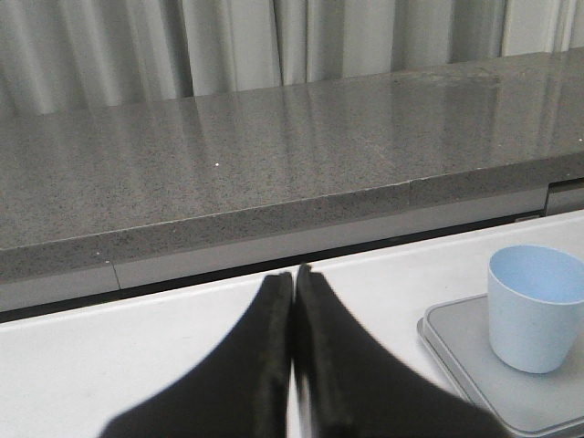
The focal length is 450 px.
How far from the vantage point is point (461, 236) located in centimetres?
61.6

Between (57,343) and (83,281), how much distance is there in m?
0.076

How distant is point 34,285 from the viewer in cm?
52.5

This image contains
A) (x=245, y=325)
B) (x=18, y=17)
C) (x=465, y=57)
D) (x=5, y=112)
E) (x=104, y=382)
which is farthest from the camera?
(x=465, y=57)

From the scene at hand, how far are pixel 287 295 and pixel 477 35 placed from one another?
1.273 m

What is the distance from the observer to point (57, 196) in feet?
1.976

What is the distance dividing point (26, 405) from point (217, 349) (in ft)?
1.462

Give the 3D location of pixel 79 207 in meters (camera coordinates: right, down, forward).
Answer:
(-0.267, 0.011, 0.566)

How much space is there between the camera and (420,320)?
446 millimetres

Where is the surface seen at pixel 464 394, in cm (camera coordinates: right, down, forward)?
(14.1, 16.0, 36.9)

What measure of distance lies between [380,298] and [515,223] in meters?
0.258

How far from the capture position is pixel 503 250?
37.0 cm

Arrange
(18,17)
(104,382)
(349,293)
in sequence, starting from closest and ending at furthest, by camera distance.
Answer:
(104,382), (349,293), (18,17)

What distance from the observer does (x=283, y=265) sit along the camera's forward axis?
1.944ft

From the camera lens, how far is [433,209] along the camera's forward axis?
0.605 metres

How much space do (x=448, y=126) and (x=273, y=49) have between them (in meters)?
0.513

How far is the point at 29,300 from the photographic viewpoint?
53.4 centimetres

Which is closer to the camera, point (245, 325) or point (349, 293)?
point (245, 325)

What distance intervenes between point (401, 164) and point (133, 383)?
1.359 ft

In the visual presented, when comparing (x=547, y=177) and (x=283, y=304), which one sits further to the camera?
(x=547, y=177)

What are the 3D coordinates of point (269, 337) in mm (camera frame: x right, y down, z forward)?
(-4, 26, 85)

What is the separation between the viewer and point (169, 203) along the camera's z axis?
1.829 feet

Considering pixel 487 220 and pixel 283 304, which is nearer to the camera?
pixel 283 304
